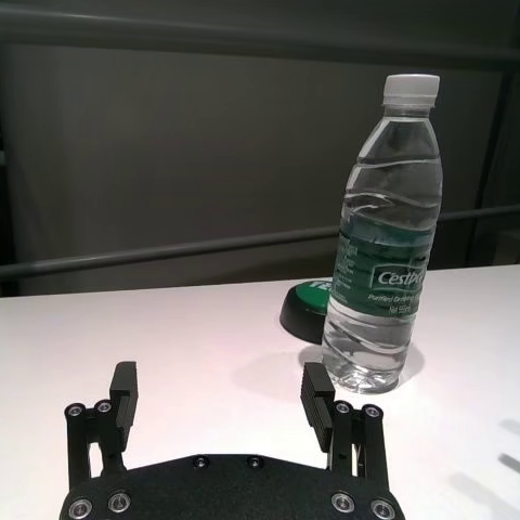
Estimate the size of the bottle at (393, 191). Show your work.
Physical size ≈ 21.6 cm
Opposite edges: (354, 390), (417, 74)
Size in the image = √((417 − 354)² + (390 − 74)²) = 322 px
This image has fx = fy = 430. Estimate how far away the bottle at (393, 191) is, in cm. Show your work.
Distance from the camera = focal length × physical size ÷ size in the image = 430 × 21.6 ÷ 322 = 28.8 cm
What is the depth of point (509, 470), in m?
0.248
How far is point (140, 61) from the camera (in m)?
0.789
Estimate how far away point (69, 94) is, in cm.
76.5
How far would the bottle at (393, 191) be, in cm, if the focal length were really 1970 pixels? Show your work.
Distance from the camera = focal length × physical size ÷ size in the image = 1970 × 21.6 ÷ 322 = 132.1 cm
